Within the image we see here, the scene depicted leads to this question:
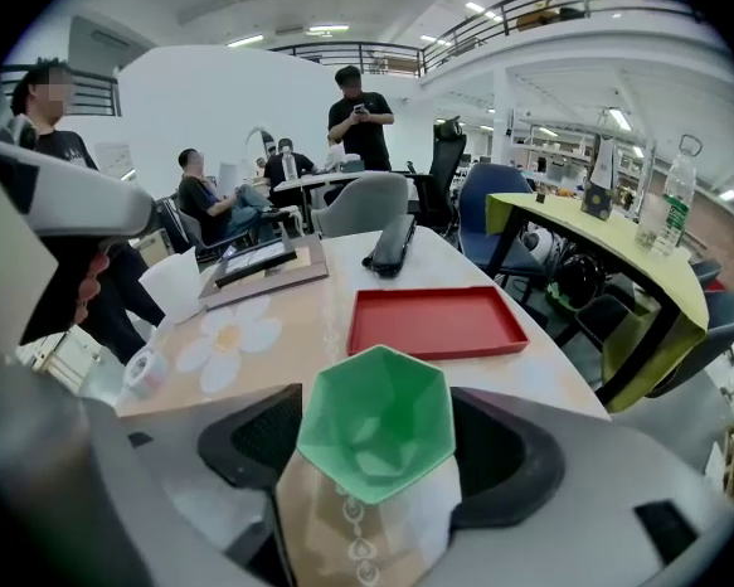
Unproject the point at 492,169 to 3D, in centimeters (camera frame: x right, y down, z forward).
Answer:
(66.0, -65.6, 78.1)

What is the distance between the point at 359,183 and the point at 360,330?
557 mm

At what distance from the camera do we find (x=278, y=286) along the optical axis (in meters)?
0.31

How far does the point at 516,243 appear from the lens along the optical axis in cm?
84.2

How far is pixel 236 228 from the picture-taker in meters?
1.41

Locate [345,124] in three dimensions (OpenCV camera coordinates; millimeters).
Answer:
(-177, -1323, 1190)

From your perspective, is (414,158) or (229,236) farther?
(414,158)

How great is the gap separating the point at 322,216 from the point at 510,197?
68.2 cm

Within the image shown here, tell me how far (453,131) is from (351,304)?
1.47 m

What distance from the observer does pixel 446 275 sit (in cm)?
29.4

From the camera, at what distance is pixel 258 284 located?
0.952 ft

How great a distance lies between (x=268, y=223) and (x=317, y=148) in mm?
1698

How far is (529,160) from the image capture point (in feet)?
7.07

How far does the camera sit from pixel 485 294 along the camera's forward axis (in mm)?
240

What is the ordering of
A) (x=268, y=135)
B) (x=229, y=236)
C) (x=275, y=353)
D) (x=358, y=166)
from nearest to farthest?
(x=275, y=353) → (x=358, y=166) → (x=229, y=236) → (x=268, y=135)

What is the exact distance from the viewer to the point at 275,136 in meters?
2.04

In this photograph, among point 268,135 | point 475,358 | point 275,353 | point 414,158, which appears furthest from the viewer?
point 414,158

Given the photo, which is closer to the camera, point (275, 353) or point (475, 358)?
point (475, 358)

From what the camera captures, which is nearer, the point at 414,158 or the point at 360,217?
the point at 360,217

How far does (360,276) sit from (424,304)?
4.77 inches

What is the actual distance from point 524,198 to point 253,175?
3.04m

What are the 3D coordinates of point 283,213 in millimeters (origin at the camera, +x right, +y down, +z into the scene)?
(-755, -722, 1573)

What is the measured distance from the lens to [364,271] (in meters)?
0.33
